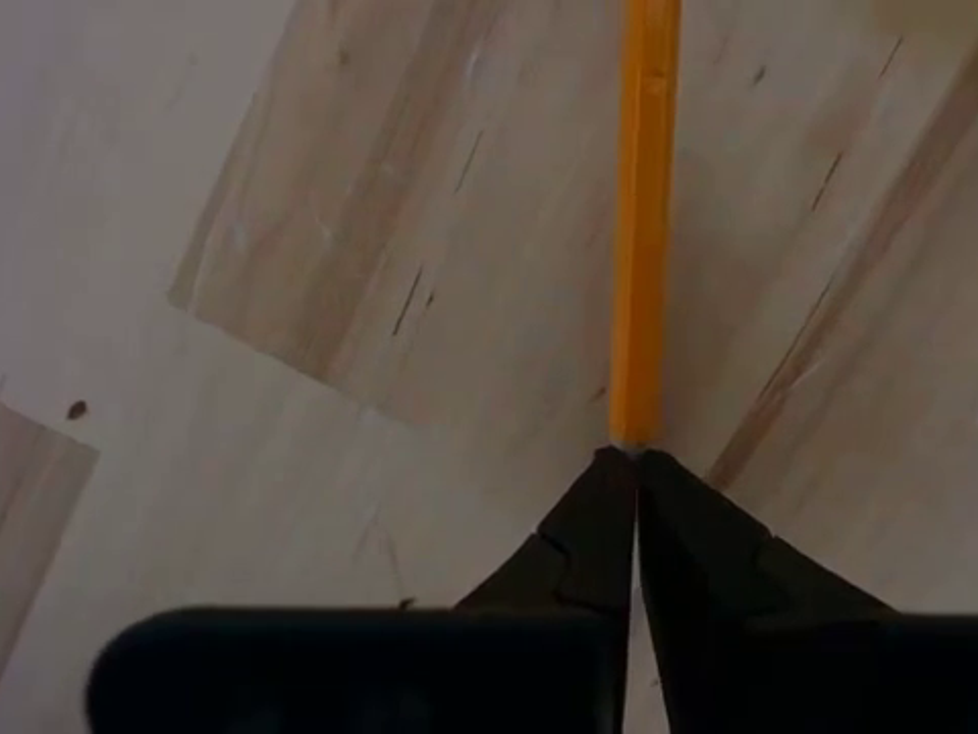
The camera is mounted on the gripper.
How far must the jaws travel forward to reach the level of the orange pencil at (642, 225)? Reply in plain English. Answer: Close to 0.6 centimeters.
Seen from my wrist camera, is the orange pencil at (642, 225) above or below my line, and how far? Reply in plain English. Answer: Jog 4.2 centimeters up.
